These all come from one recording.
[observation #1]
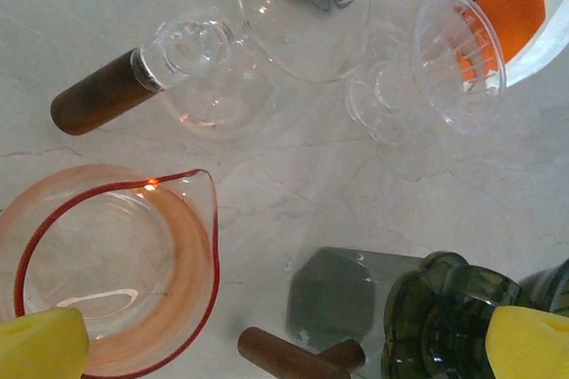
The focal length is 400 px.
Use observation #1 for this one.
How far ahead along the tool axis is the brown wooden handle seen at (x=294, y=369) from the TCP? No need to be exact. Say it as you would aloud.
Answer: Seven centimetres.
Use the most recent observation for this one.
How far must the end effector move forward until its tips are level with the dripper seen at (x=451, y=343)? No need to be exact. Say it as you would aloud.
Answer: Seven centimetres.
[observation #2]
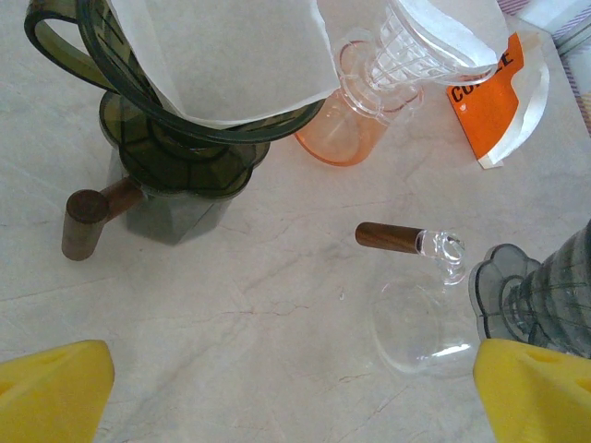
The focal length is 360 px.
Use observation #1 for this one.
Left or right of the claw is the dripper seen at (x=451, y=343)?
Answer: Right.
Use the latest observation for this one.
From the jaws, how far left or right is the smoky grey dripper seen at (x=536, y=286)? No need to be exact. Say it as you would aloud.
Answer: Right by fifteen centimetres.
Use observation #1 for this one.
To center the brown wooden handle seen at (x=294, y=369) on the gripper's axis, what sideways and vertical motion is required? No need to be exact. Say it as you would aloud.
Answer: Right by one centimetre and down by eleven centimetres.
